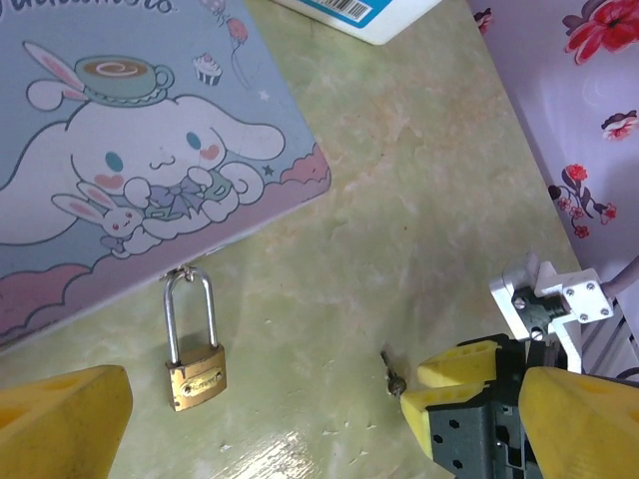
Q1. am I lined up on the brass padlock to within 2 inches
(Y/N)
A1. N

